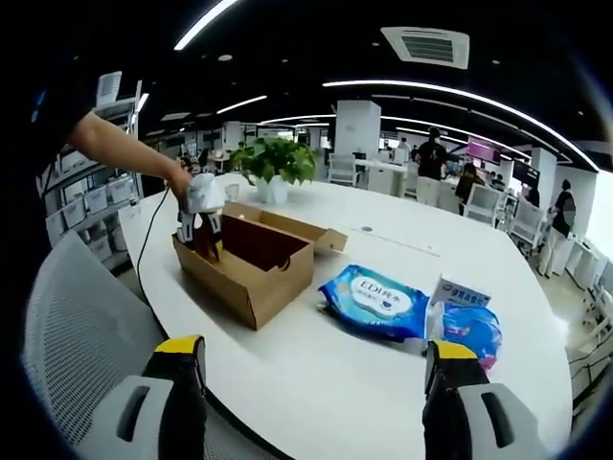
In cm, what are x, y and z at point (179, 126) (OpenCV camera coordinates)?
(-406.6, -357.1, 425.5)

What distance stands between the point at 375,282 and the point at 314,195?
737mm

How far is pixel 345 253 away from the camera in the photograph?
19.97 inches

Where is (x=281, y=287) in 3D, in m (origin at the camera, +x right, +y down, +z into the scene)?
(-0.054, 0.065, 0.309)

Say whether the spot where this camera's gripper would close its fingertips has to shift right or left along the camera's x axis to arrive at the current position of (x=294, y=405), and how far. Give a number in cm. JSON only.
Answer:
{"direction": "left", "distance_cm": 3.6}

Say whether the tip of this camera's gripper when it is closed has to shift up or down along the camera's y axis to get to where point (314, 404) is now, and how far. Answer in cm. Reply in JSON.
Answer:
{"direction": "down", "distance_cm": 13.3}

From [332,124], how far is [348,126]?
47.7cm

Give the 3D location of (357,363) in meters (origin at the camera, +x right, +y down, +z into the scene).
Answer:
(0.058, 0.162, 0.242)

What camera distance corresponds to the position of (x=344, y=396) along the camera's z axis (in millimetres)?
198

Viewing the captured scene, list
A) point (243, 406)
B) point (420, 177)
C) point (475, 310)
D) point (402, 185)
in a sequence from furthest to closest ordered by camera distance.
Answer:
1. point (402, 185)
2. point (420, 177)
3. point (475, 310)
4. point (243, 406)

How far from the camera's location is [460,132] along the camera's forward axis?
166.47 inches

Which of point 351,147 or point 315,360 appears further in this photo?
point 351,147

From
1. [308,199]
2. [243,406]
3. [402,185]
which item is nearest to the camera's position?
[243,406]

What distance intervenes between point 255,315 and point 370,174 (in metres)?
3.28

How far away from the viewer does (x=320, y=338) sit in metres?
0.28

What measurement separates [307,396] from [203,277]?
0.878 ft

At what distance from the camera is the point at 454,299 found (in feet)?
1.01

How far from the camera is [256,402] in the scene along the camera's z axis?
183 mm

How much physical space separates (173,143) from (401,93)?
648.3 cm

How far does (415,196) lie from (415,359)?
3084 mm

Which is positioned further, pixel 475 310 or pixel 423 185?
pixel 423 185

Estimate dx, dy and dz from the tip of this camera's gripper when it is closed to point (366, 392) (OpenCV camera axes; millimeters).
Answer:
(52, 128, 74)

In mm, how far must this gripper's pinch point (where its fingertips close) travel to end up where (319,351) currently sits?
164

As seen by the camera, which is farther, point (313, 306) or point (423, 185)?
point (423, 185)

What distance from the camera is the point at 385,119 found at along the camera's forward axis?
517.0 cm

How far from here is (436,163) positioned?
2.27m

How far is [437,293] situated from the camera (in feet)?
1.07
